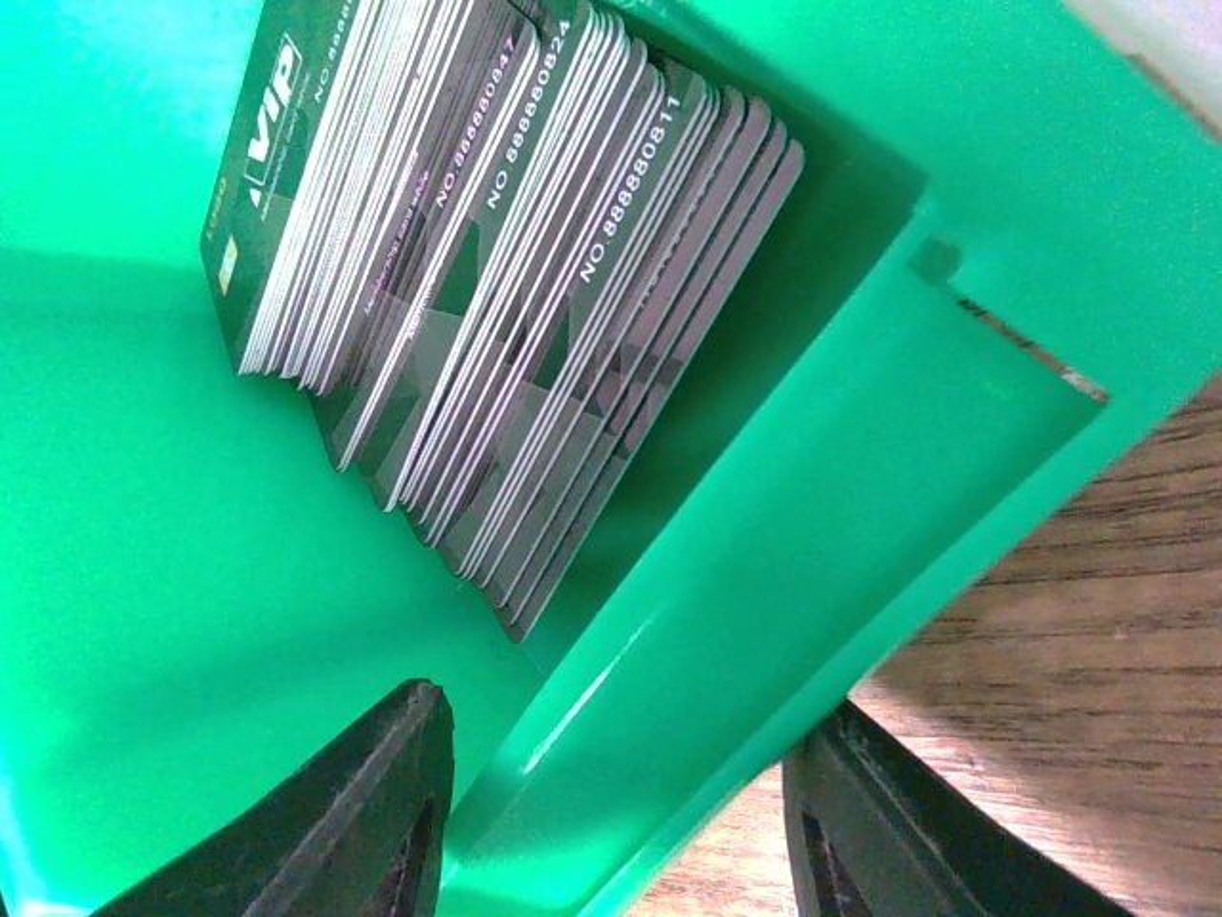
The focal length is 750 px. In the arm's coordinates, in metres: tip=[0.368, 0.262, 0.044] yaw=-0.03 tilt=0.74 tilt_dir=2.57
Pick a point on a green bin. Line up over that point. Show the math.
Green bin: at (978, 304)
Where the gripper would land: (619, 727)
Error right in the picture ≈ 0.043 m
Error up in the picture ≈ 0.049 m
Picture right, in the arm's axes = (cos(yaw), sin(yaw)) = (cos(-0.03), sin(-0.03)) = (1.000, -0.030)
Picture up, in the arm's axes = (-sin(yaw), cos(yaw)) = (0.030, 1.000)
Move = error right × picture right + error up × picture up = 0.043 × (1.000, -0.030) + 0.049 × (0.030, 1.000) = (0.044, 0.048) m
Goal = tip + move = (0.368, 0.262) + (0.044, 0.048) = (0.412, 0.310) m
Length of the move = √(0.044² + 0.048²) = 0.065 m
Lined up already (within 0.02 m)? 0.065 ≥ 0.02, so no
